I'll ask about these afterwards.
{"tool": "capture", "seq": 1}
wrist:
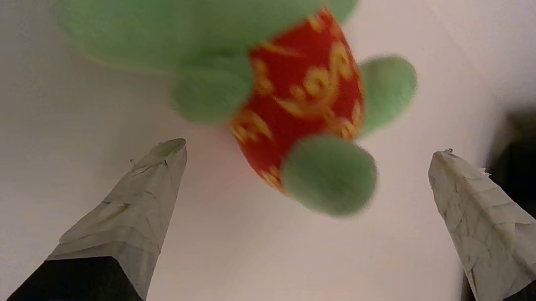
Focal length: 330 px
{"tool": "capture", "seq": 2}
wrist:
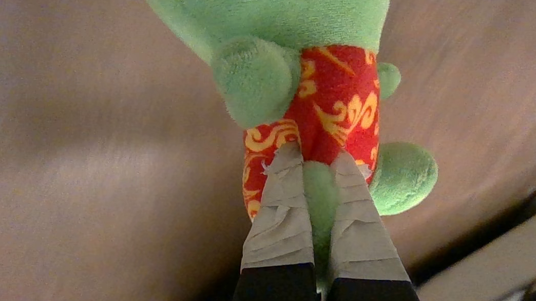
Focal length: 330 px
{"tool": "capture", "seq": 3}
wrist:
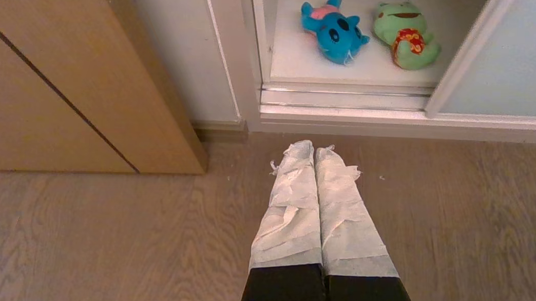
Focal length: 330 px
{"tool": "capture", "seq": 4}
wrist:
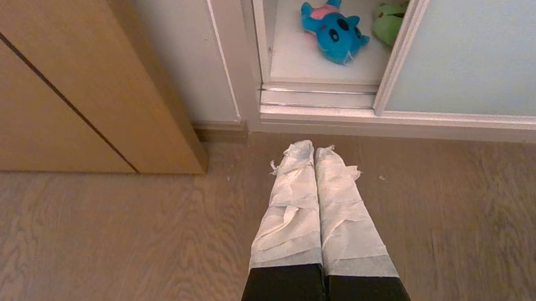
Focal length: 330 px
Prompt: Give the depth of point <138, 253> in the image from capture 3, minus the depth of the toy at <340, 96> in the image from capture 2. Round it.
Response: 60cm

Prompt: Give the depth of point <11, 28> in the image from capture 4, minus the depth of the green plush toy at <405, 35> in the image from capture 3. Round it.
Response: -36cm

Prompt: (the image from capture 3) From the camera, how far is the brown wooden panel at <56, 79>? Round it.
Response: 50cm

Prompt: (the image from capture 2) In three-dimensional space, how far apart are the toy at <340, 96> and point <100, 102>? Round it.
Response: 35cm

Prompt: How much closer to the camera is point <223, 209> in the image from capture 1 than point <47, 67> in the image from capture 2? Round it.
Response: 17cm

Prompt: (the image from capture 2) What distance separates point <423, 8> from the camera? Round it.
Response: 64cm

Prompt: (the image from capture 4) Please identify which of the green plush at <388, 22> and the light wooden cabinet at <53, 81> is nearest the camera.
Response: The light wooden cabinet

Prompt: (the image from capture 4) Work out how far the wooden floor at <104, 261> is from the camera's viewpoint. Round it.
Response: 73cm

